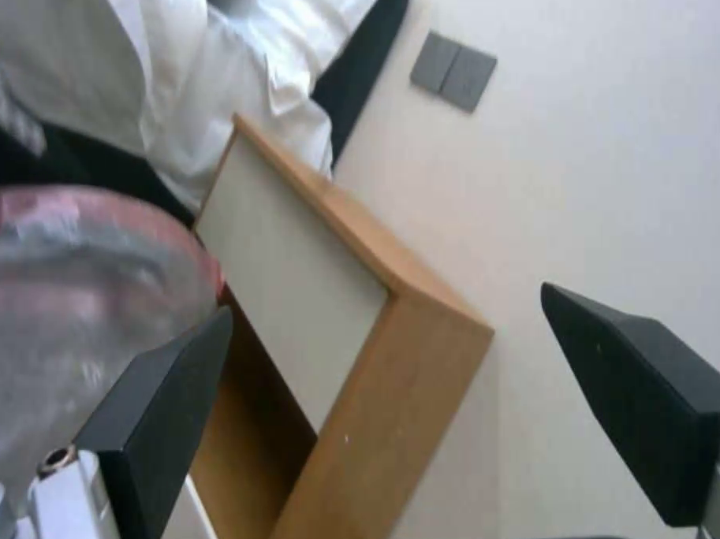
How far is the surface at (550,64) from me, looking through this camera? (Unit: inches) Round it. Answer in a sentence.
Relative to the camera, the surface at (550,64) sits at a depth of 27 inches.
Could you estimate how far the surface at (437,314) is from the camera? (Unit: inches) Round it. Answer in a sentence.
The surface at (437,314) has a depth from the camera of 19 inches.
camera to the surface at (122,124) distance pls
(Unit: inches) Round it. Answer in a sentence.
The surface at (122,124) appears at a camera distance of 21 inches.
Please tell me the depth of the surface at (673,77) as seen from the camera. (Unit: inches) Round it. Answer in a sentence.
The distance between the lens and the surface at (673,77) is 22 inches.
